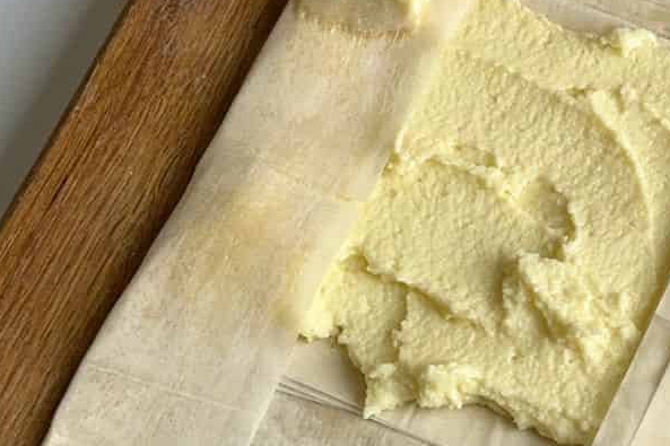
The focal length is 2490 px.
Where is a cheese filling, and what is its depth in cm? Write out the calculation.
Position in the image: (527, 220)
Endpoints: (379, 412), (646, 33)
Size in pixels = sqrt((646 - 379)^2 + (412 - 33)^2) = 464 px
Physical size ≈ 13.6 cm
Distance from the camera = focal length * physical size / size in pixels = 2490 * 13.6 / 464 = 73.0 cm
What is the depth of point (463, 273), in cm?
71.9
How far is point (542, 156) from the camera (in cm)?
73.8
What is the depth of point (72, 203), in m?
0.743
